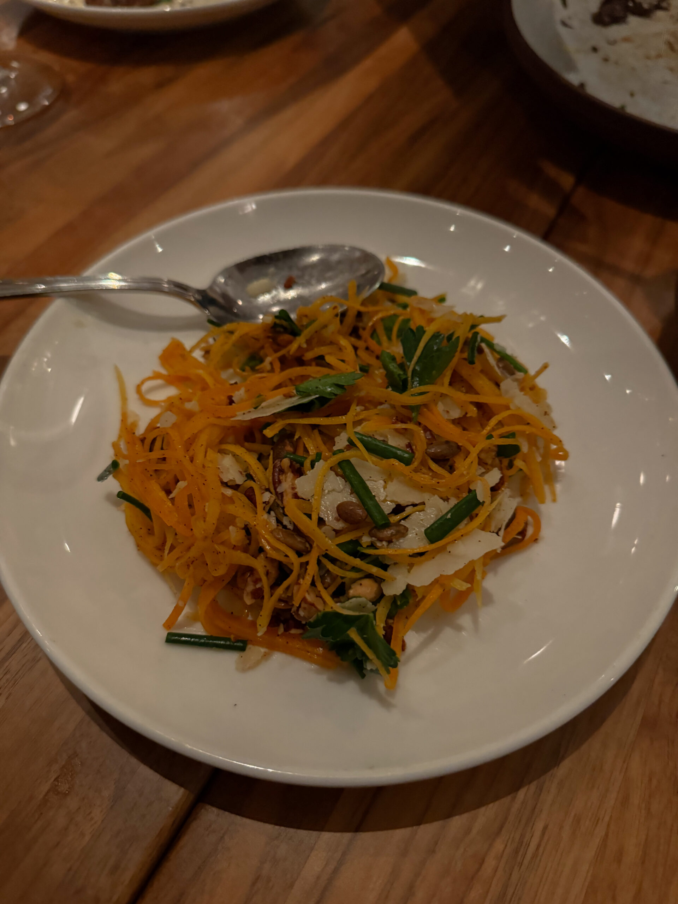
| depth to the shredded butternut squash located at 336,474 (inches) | 9.2 |
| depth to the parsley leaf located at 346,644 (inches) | 8.4 |
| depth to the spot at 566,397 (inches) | 10.7 |
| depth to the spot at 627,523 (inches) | 9.3 |
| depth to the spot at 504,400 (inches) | 9.8 |
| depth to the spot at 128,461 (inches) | 9.6 |
